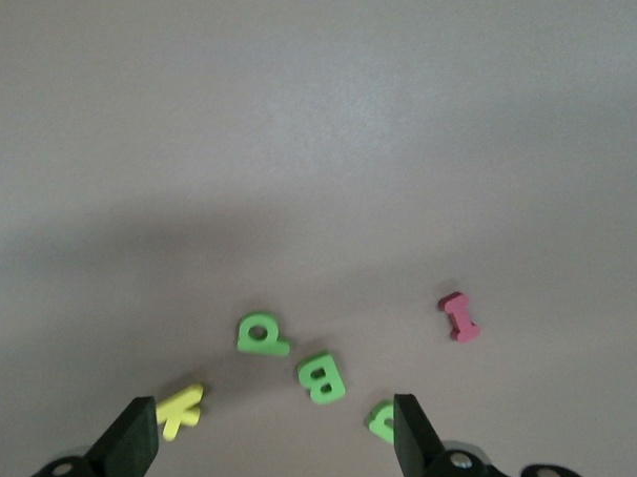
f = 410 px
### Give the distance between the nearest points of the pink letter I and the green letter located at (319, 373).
~7.6 centimetres

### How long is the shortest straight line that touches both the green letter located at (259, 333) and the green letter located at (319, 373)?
~1.3 centimetres

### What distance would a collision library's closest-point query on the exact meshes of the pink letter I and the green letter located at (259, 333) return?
~9.9 centimetres

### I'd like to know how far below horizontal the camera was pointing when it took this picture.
~77 deg

